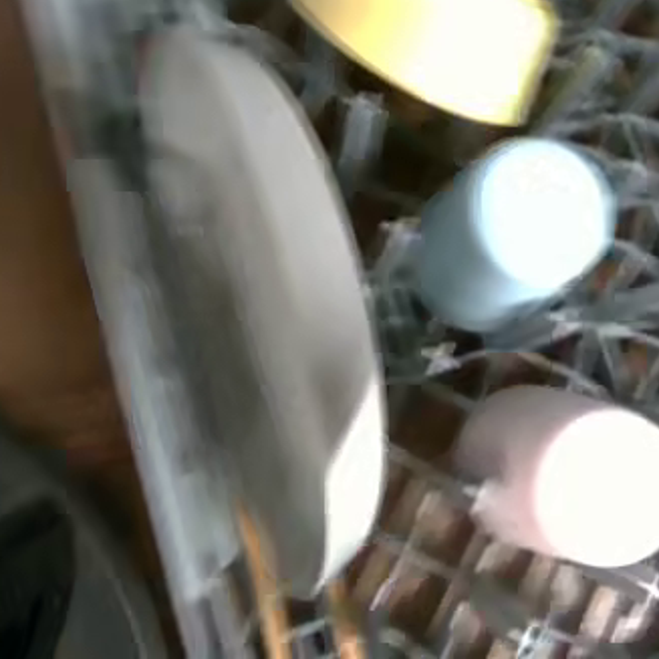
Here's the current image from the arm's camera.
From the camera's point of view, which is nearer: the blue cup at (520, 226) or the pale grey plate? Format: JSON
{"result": "pale grey plate"}

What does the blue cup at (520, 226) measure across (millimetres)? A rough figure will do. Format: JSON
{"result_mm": 62}

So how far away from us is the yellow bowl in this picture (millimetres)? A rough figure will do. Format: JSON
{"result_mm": 251}

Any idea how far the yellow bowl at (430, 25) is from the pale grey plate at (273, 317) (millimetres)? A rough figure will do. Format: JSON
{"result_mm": 150}

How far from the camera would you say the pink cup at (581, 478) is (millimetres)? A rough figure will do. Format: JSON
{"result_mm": 234}

